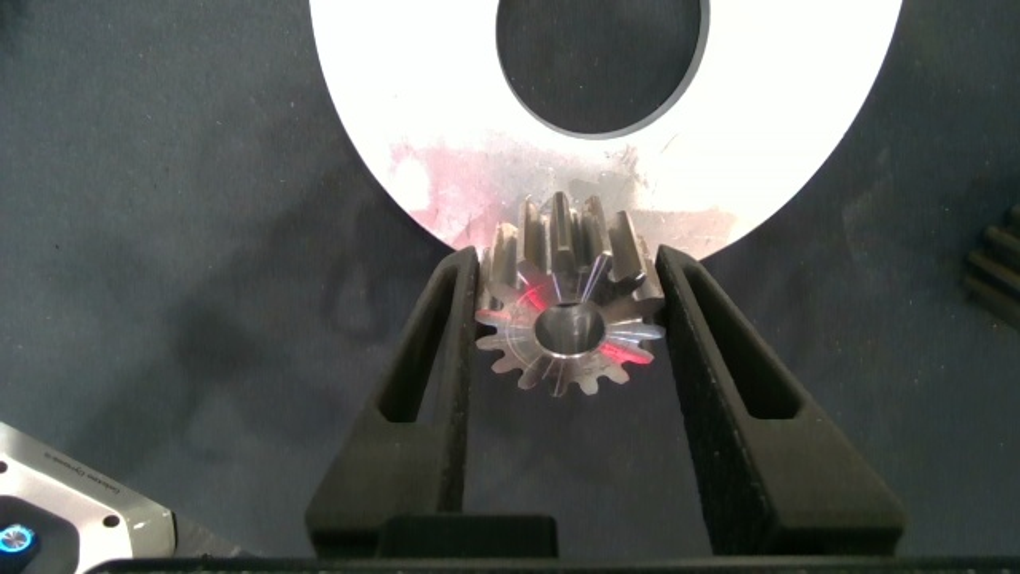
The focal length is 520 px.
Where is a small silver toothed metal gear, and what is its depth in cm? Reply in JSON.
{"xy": [571, 289], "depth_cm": 10.8}
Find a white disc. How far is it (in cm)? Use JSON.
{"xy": [703, 168], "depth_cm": 13.8}
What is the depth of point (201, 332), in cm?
17.6
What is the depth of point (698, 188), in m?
0.141
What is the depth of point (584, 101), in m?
0.135
